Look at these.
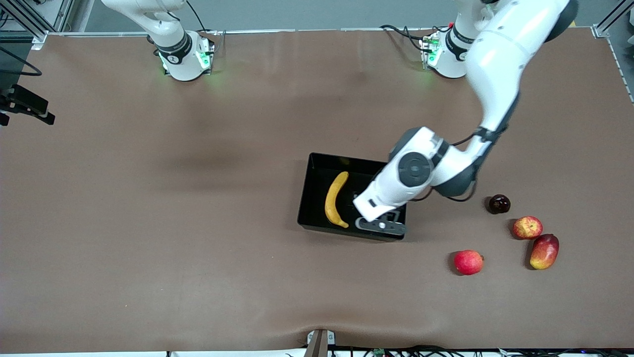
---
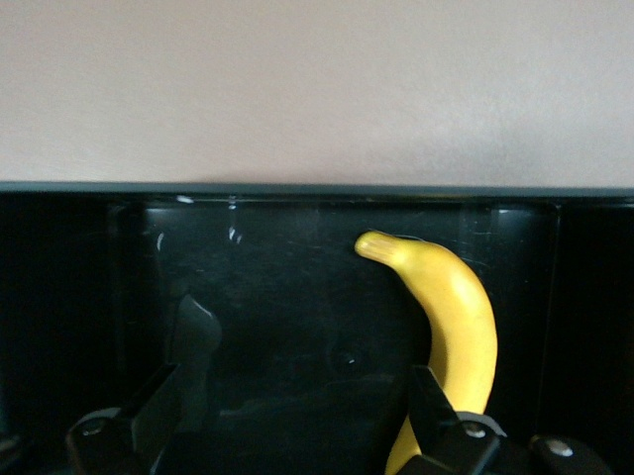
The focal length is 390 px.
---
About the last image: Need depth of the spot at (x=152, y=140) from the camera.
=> 23 cm
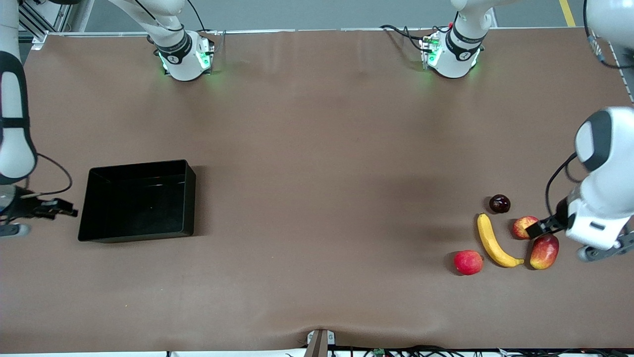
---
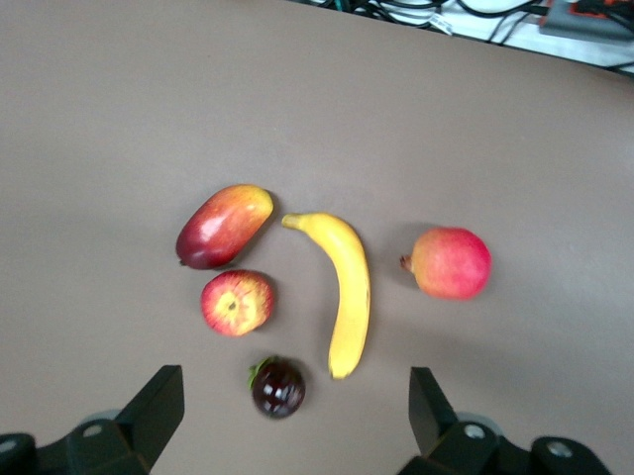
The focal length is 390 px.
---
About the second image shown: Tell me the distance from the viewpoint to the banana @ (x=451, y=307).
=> 23 cm
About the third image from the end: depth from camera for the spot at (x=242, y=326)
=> 26 cm
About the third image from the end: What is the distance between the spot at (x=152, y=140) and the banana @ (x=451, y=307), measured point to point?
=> 21 cm
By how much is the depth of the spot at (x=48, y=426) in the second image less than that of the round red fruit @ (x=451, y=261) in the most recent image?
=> 18 cm
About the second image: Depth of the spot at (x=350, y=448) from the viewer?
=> 28 cm
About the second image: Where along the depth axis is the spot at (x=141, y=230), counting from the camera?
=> 24 cm
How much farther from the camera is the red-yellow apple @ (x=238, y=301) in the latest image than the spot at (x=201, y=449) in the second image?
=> 13 cm
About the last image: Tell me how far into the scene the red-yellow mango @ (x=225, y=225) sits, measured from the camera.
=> 40 cm
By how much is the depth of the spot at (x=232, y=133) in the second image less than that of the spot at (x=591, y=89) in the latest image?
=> 17 cm
